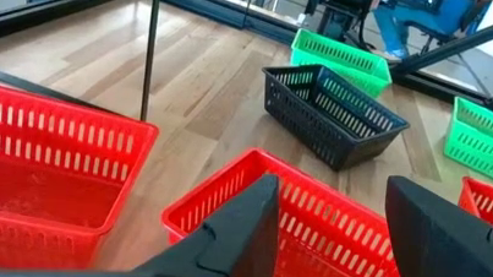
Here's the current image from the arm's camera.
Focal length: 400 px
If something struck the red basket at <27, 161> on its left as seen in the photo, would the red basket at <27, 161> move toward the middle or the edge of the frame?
the middle

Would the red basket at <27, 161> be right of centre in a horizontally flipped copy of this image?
yes

